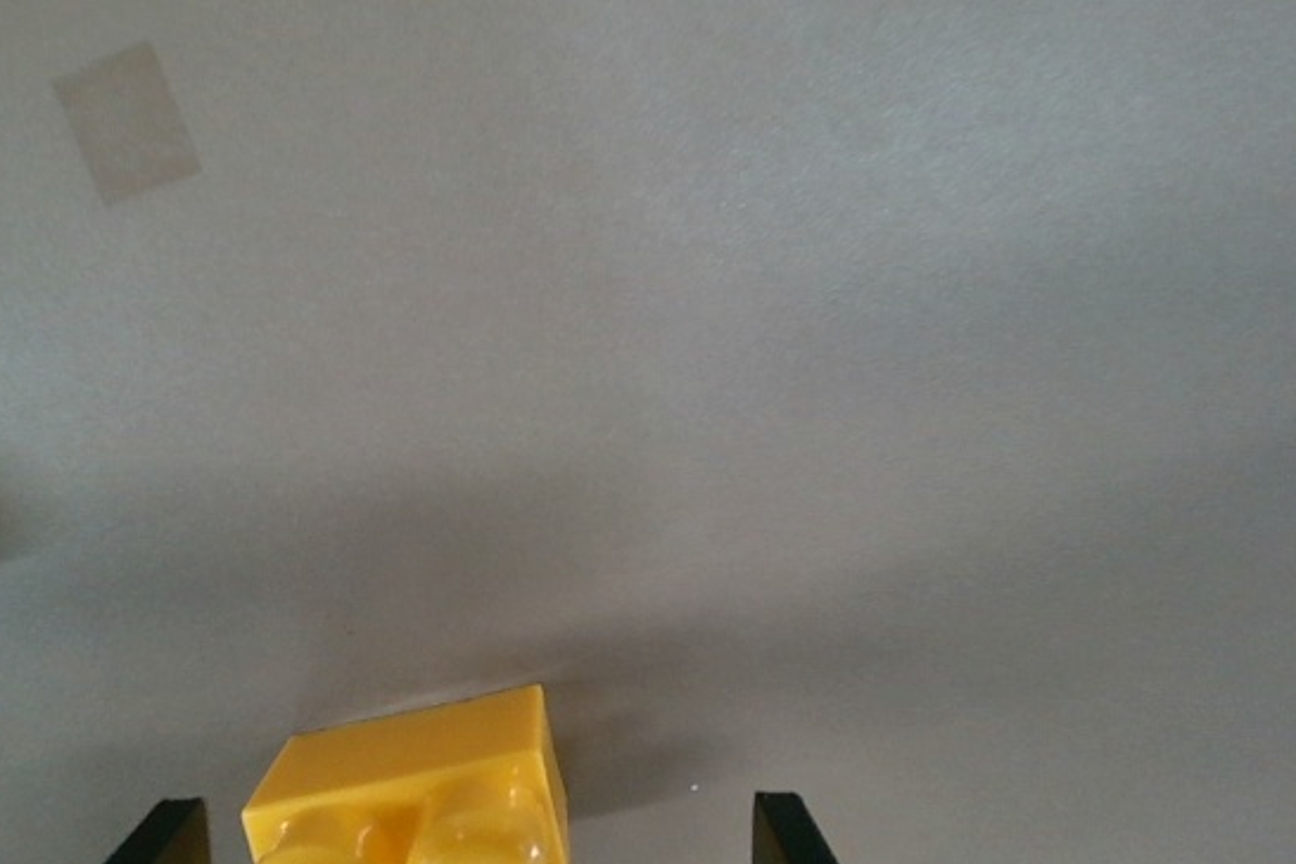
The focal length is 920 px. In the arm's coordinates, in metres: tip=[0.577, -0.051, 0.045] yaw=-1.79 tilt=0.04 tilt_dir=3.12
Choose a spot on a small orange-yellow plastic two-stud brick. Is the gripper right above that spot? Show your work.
Small orange-yellow plastic two-stud brick: pixel (428, 812)
Going straight down, the gripper lands at: (492, 758)
Gap right in the picture: about -0.013 m
Gap up in the picture: about -0.008 m
Picture right, in the arm's axes = (cos(yaw), sin(yaw)) = (cos(-1.79), sin(-1.79)) = (-0.217, -0.976)
Picture up, in the arm's axes = (-sin(yaw), cos(yaw)) = (0.976, -0.217)
Move = gap right * picture right + gap up * picture up = -0.013 * (-0.217, -0.976) + (-0.008) * (0.976, -0.217) = (-0.005, 0.014) m
New position = tip + move = (0.577, -0.051) + (-0.005, 0.014) = (0.572, -0.037) m
Length of the move = sqrt((-0.005)^2 + 0.014^2) = 0.015 m
Lined up (within 0.02 m)? 0.015 < 0.02, so yes
